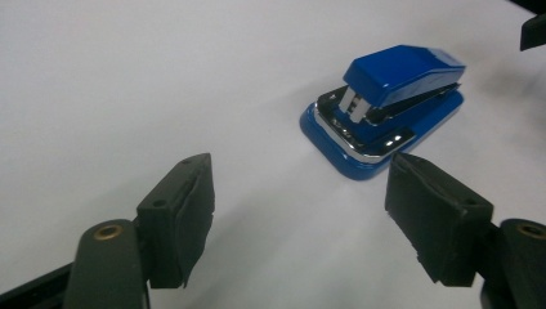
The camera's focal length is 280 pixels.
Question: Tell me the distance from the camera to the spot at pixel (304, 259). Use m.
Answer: 0.124 metres

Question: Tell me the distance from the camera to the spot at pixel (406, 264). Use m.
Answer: 0.133 metres

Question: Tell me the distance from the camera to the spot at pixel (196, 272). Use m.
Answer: 0.112 metres

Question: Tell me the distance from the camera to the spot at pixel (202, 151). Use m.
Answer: 0.147 metres

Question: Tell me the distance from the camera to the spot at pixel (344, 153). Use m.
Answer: 0.153 metres

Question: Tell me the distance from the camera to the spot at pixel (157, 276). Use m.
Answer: 0.067 metres

